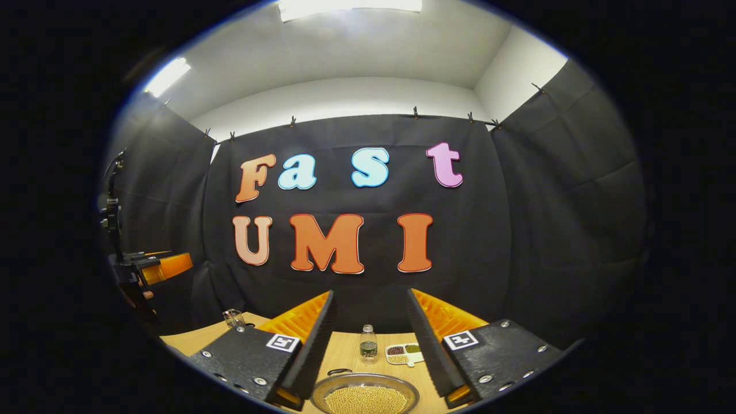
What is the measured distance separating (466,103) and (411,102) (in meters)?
0.67

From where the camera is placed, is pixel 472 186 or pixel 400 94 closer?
pixel 472 186

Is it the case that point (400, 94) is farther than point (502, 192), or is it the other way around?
point (400, 94)

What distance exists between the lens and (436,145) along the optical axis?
2.891ft

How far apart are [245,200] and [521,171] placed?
149.2cm

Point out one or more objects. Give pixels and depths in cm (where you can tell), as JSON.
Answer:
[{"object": "white divided dish", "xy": [405, 353]}, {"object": "shallow metal pot", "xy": [365, 398]}, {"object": "small bottle", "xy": [368, 345], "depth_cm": 43.4}, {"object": "glass", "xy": [232, 317]}, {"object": "small dark handle", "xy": [339, 371]}]

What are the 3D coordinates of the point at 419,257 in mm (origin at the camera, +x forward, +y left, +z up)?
(793, -236, -235)

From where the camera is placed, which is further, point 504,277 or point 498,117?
point 498,117

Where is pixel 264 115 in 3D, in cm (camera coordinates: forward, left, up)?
(134.7, 99.0, 104.3)

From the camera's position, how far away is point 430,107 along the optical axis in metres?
1.46

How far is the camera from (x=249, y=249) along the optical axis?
31.83 inches

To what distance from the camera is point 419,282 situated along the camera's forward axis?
77.1 centimetres

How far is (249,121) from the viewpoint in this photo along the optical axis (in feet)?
4.35

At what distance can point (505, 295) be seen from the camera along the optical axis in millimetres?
657

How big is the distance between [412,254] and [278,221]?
666 millimetres

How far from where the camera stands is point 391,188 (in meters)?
0.85

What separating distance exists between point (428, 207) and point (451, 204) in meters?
0.12

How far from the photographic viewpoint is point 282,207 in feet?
2.80
